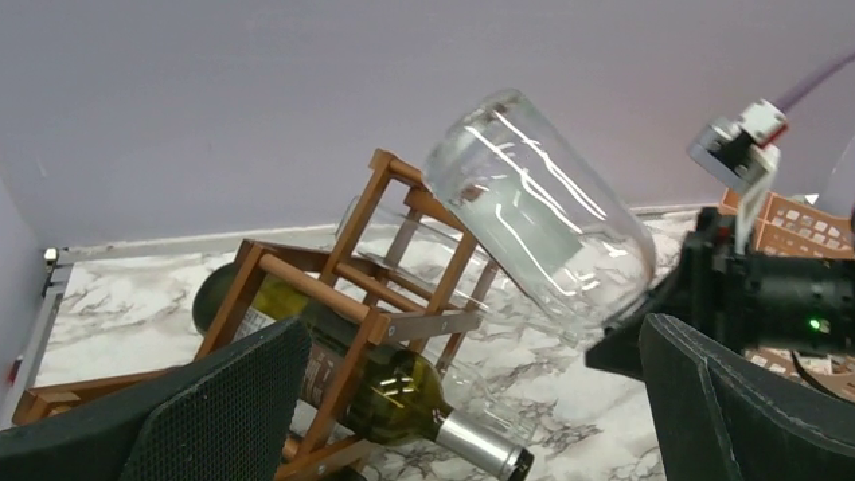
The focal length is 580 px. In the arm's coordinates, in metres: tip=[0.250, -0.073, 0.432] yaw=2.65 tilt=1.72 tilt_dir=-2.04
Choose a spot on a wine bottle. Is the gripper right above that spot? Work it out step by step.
Wine bottle: at (398, 411)
Spot straight below the gripper: below the image
Offset right in the image ≈ -0.025 m
Offset up in the image ≈ 0.141 m
Image right, in the arm's axes = (cos(yaw), sin(yaw)) = (cos(2.65), sin(2.65)) = (-0.882, 0.472)
Image up, in the arm's axes = (-sin(yaw), cos(yaw)) = (-0.472, -0.882)
Move = offset right × image right + offset up × image up = -0.025 × (-0.882, 0.472) + 0.141 × (-0.472, -0.882) = (-0.045, -0.136) m
Goal = tip + move = (0.250, -0.073) + (-0.045, -0.136) = (0.205, -0.209) m
Length of the move = √((-0.045)² + (-0.136)²) = 0.143 m
Lined up (within 0.02 m)? 0.143 ≥ 0.02, so no
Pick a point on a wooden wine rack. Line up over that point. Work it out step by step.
Wooden wine rack: at (394, 317)
Spot straight below the gripper: below the image
Offset right in the image ≈ -0.035 m
Offset up in the image ≈ 0.169 m
Image right, in the arm's axes = (cos(yaw), sin(yaw)) = (cos(2.65), sin(2.65)) = (-0.882, 0.472)
Image up, in the arm's axes = (-sin(yaw), cos(yaw)) = (-0.472, -0.882)
Move = offset right × image right + offset up × image up = -0.035 × (-0.882, 0.472) + 0.169 × (-0.472, -0.882) = (-0.049, -0.166) m
Goal = tip + move = (0.250, -0.073) + (-0.049, -0.166) = (0.201, -0.239) m
Length of the move = √((-0.049)² + (-0.166)²) = 0.173 m
Lined up already (within 0.02 m)? 0.173 ≥ 0.02, so no
